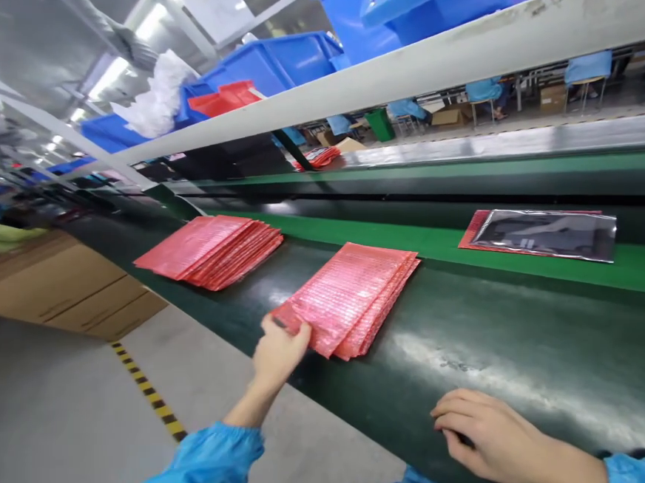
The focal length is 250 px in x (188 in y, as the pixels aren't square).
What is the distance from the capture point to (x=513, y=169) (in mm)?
701

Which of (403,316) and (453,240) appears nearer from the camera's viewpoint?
(403,316)

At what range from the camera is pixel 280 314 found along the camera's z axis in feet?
1.82

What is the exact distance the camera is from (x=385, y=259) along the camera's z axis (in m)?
0.54

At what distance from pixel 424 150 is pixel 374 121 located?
288.7 cm

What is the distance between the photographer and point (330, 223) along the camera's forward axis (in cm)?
85.8

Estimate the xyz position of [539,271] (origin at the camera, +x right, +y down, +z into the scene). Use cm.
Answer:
(38.9, 7.9, 35.5)

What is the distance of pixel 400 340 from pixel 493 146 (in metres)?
1.01

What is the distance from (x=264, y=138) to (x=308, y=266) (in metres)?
1.65

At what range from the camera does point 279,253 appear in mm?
898

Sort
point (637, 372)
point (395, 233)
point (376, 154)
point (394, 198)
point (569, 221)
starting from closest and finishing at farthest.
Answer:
point (637, 372) < point (569, 221) < point (395, 233) < point (394, 198) < point (376, 154)

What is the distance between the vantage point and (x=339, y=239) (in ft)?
2.60

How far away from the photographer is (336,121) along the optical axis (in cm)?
357.9

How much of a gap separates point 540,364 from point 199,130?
2.640 feet

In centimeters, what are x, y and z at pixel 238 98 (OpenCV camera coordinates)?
(-18.4, -44.3, 66.9)

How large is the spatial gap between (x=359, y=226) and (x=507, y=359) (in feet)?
1.92

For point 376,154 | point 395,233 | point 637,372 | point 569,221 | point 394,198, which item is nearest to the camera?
point 637,372

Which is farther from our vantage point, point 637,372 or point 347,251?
point 347,251

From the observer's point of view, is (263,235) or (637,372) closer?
(637,372)

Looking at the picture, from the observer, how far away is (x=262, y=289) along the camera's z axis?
0.81 meters

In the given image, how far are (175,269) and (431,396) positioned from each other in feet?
2.73

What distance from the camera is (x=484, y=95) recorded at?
2348mm

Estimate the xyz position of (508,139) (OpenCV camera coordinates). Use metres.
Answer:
(0.737, -0.565, 0.812)
